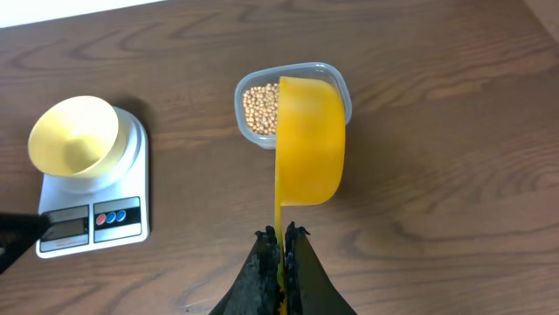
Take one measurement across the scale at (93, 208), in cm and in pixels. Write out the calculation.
Physical size ≈ 15.7 cm
Edge pixels: (43, 183), (147, 182)
Size in the image = √((147 − 43)² + (183 − 182)²) = 104 px
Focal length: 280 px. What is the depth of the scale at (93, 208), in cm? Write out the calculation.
Distance = focal length × physical size / size in the image = 280 × 15.7 / 104 = 42.3 cm
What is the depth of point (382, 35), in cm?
53.6
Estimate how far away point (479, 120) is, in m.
0.46
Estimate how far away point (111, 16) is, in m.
0.58
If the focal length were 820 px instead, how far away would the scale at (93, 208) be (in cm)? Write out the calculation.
Distance = focal length × physical size / size in the image = 820 × 15.7 / 104 = 123.8 cm
